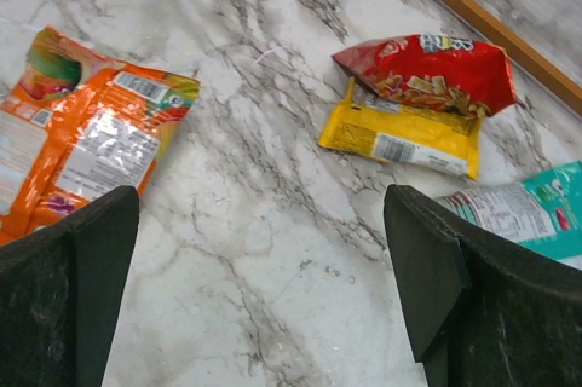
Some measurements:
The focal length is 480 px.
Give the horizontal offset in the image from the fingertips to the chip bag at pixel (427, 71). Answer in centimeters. 11.1 right
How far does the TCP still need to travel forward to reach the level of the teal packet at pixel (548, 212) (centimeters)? 9.9
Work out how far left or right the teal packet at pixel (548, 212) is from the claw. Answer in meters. 0.210 right
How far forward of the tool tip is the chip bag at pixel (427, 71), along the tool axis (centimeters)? 16.5
